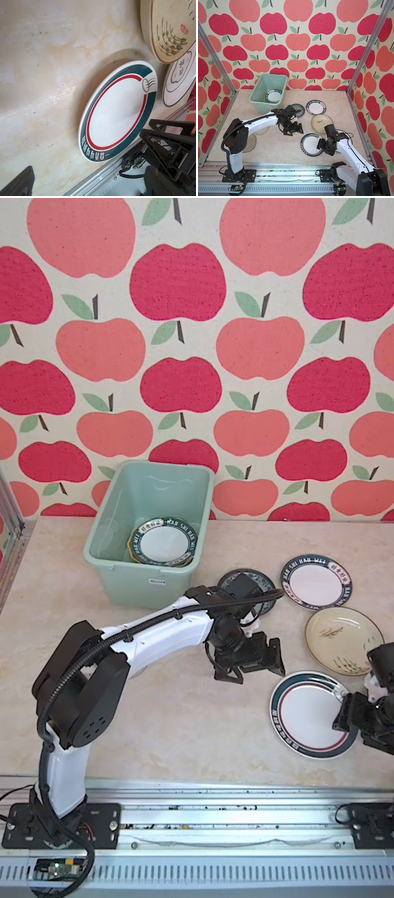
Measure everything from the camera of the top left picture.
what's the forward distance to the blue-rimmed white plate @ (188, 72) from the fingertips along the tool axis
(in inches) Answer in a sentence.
Ignoring sideways offset, the blue-rimmed white plate @ (188, 72) is ahead of the fingertips along the gripper's axis by 10.1 in.

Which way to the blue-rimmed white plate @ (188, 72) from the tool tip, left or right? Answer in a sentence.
For alignment with the blue-rimmed white plate @ (188, 72), the direction of travel is right.

